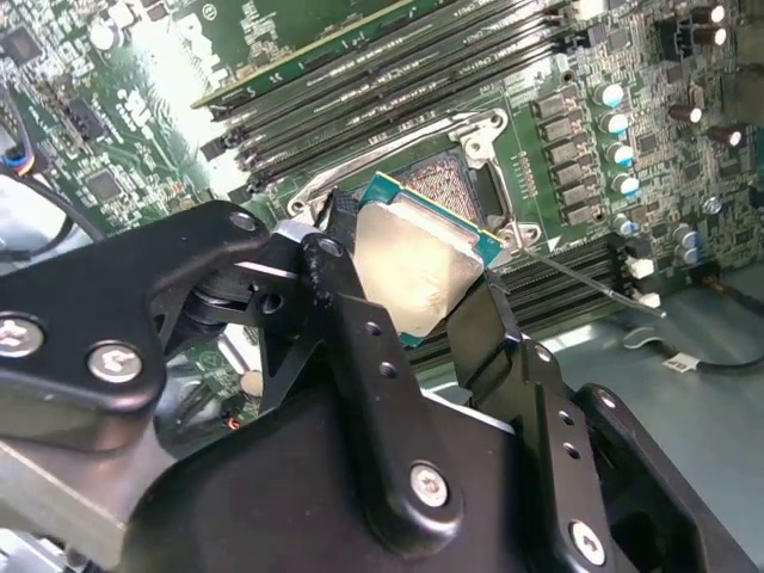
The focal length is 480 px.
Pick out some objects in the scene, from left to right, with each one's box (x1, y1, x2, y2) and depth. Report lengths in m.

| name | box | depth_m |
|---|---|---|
| green motherboard | [0, 0, 762, 294] | 0.199 |
| green RAM module | [193, 0, 454, 111] | 0.162 |

